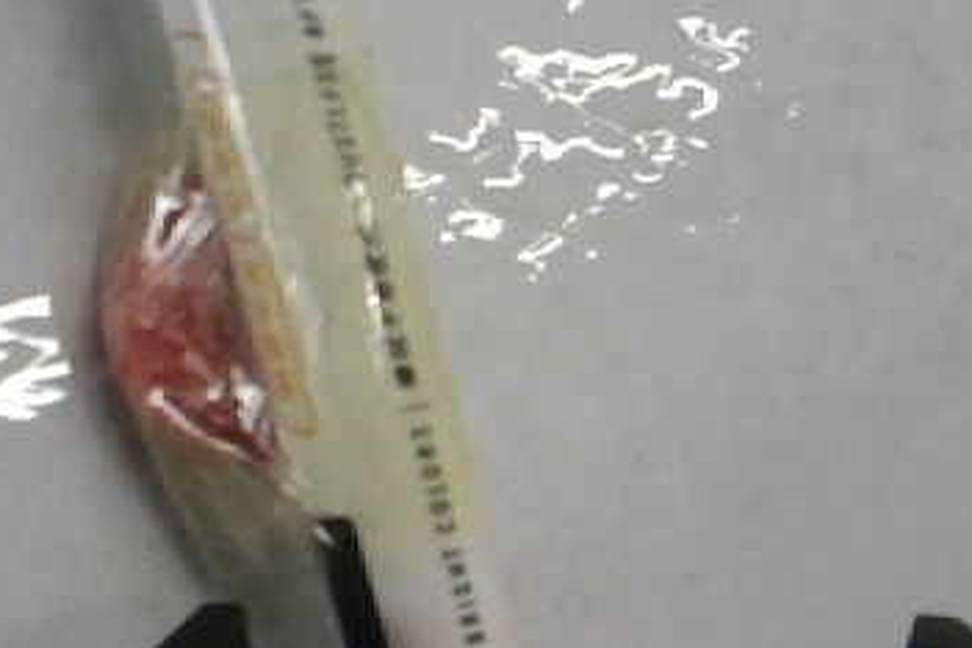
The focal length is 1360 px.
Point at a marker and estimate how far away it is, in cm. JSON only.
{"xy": [353, 436], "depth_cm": 12.7}
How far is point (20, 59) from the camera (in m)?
0.121
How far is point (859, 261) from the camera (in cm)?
19.0
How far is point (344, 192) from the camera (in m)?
0.130
